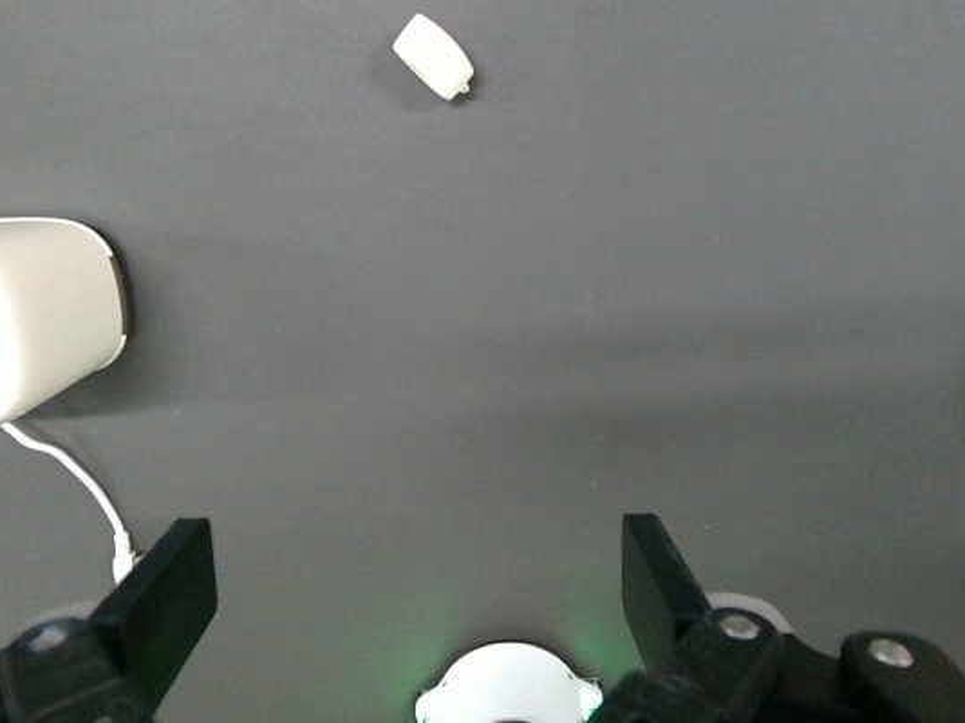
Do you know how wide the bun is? about 4.0 centimeters
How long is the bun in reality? about 6.8 centimeters
